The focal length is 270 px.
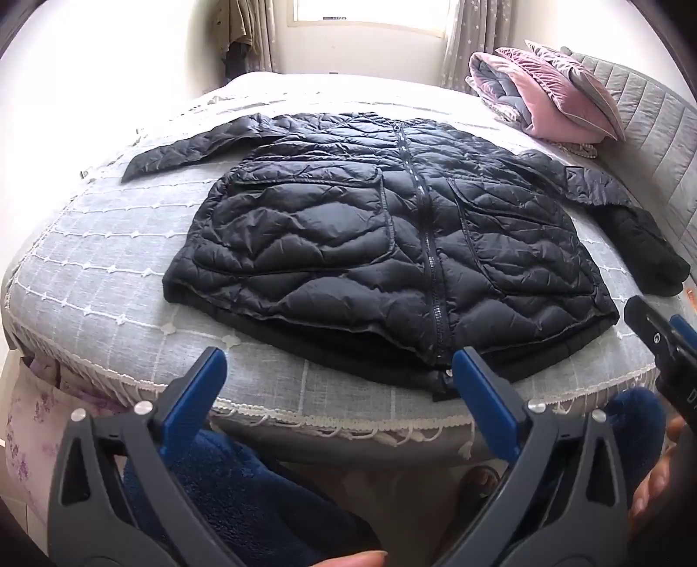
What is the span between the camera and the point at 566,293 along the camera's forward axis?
0.22 meters

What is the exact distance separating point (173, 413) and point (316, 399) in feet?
0.45

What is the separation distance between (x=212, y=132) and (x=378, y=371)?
60.5 cm

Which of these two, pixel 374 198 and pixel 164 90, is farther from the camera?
pixel 164 90

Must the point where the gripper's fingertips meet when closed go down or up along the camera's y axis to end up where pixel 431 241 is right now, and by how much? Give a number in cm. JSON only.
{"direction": "up", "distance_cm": 7.3}

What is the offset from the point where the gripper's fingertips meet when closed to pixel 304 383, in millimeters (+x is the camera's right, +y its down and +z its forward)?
(-26, 46, 64)

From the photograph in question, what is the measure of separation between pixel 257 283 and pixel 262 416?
0.11 metres

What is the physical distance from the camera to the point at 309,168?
0.35m

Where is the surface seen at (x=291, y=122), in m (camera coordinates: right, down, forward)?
(-0.107, -0.350, 0.526)

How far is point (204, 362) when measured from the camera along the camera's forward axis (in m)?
0.09

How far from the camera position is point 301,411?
179 millimetres

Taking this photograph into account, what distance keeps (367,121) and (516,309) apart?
0.55m

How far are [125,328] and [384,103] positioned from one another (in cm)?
98.2

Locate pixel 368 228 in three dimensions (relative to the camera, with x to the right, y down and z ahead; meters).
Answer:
(0.030, -0.050, 0.262)

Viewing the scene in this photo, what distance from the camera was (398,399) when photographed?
0.19m

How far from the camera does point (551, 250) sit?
0.25 metres

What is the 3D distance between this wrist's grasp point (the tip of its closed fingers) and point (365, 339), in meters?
0.08

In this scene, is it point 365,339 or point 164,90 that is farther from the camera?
point 164,90

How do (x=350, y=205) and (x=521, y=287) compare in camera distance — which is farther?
(x=350, y=205)

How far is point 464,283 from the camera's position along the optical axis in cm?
22.3

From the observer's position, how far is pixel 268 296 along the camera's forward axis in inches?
8.89

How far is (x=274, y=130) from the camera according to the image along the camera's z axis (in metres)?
0.48

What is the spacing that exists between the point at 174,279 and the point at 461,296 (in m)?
0.27

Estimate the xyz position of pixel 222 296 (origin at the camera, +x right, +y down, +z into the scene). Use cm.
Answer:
(-10.6, 1.7, 22.9)

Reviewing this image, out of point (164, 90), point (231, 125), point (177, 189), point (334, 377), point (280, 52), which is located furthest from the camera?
point (280, 52)

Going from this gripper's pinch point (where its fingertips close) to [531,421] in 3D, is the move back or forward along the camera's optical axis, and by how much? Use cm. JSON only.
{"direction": "back", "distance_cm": 7.4}

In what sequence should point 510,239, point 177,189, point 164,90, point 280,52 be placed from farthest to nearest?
point 280,52, point 164,90, point 177,189, point 510,239
